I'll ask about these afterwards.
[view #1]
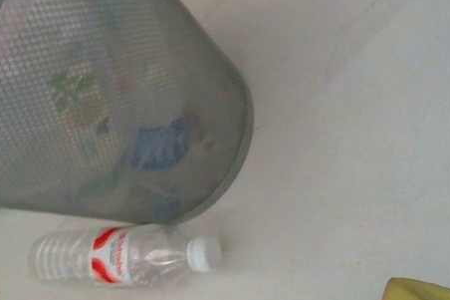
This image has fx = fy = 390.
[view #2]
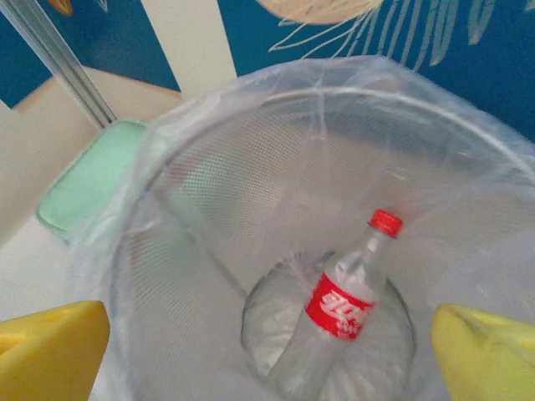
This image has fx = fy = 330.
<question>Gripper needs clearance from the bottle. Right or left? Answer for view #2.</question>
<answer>Left</answer>
